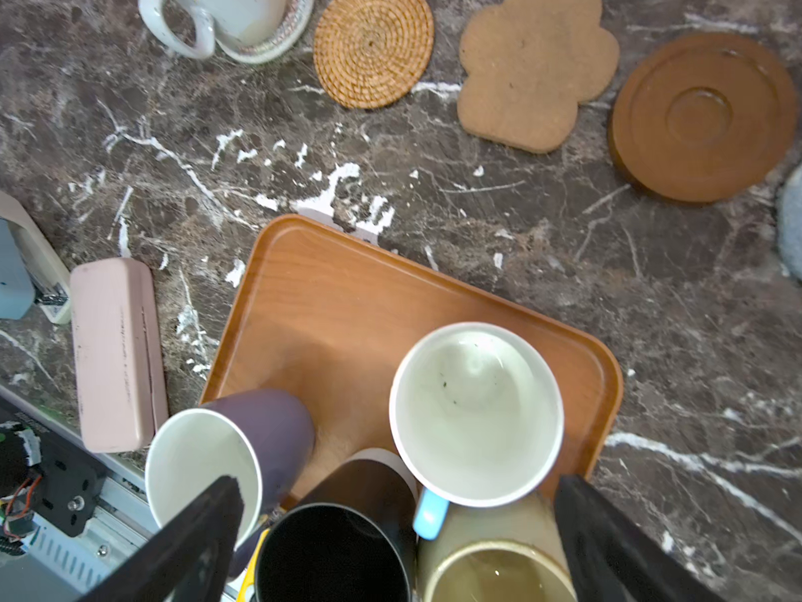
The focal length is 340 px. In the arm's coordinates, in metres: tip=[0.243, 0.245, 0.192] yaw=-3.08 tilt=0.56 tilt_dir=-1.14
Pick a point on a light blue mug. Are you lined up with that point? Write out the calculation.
Light blue mug: pixel (476, 412)
Spot straight below the gripper: (441, 382)
Error right in the image ≈ 0.026 m
Error up in the image ≈ -0.019 m
Image right, in the arm's axes = (cos(yaw), sin(yaw)) = (cos(-3.08), sin(-3.08)) = (-0.998, -0.062)
Image up, in the arm's axes = (-sin(yaw), cos(yaw)) = (0.062, -0.998)
Move = error right × image right + error up × image up = 0.026 × (-0.998, -0.062) + (-0.019) × (0.062, -0.998) = (-0.027, 0.017) m
Goal = tip + move = (0.243, 0.245) + (-0.027, 0.017) = (0.216, 0.262) m
Distance to move = √((-0.027)² + 0.017²) = 0.032 m
Lined up (within 0.02 m)? 0.032 ≥ 0.02, so no
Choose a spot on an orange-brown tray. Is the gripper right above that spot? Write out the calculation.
Orange-brown tray: pixel (334, 291)
Spot straight below the gripper: (441, 382)
Error right in the image ≈ -0.091 m
Error up in the image ≈ 0.069 m
Image right, in the arm's axes = (cos(yaw), sin(yaw)) = (cos(-3.08), sin(-3.08)) = (-0.998, -0.062)
Image up, in the arm's axes = (-sin(yaw), cos(yaw)) = (0.062, -0.998)
Move = error right × image right + error up × image up = -0.091 × (-0.998, -0.062) + 0.069 × (0.062, -0.998) = (0.095, -0.063) m
Goal = tip + move = (0.243, 0.245) + (0.095, -0.063) = (0.338, 0.182) m
Distance to move = √(0.095² + (-0.063)²) = 0.114 m
Lined up (within 0.02 m)? 0.114 ≥ 0.02, so no
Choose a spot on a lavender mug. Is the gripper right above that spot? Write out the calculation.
Lavender mug: pixel (256, 433)
Spot straight below the gripper: (441, 382)
Error right in the image ≈ -0.114 m
Error up in the image ≈ -0.022 m
Image right, in the arm's axes = (cos(yaw), sin(yaw)) = (cos(-3.08), sin(-3.08)) = (-0.998, -0.062)
Image up, in the arm's axes = (-sin(yaw), cos(yaw)) = (0.062, -0.998)
Move = error right × image right + error up × image up = -0.114 × (-0.998, -0.062) + (-0.022) × (0.062, -0.998) = (0.112, 0.029) m
Goal = tip + move = (0.243, 0.245) + (0.112, 0.029) = (0.355, 0.274) m
Distance to move = √(0.112² + 0.029²) = 0.116 m
Lined up (within 0.02 m)? 0.116 ≥ 0.02, so no
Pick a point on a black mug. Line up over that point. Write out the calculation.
Black mug: pixel (334, 542)
Spot straight below the gripper: (441, 382)
Error right in the image ≈ -0.072 m
Error up in the image ≈ -0.098 m
Image right, in the arm's axes = (cos(yaw), sin(yaw)) = (cos(-3.08), sin(-3.08)) = (-0.998, -0.062)
Image up, in the arm's axes = (-sin(yaw), cos(yaw)) = (0.062, -0.998)
Move = error right × image right + error up × image up = -0.072 × (-0.998, -0.062) + (-0.098) × (0.062, -0.998) = (0.066, 0.102) m
Goal = tip + move = (0.243, 0.245) + (0.066, 0.102) = (0.309, 0.347) m
Distance to move = √(0.066² + 0.102²) = 0.121 m
Lined up to begin with (within 0.02 m)? 0.121 ≥ 0.02, so no
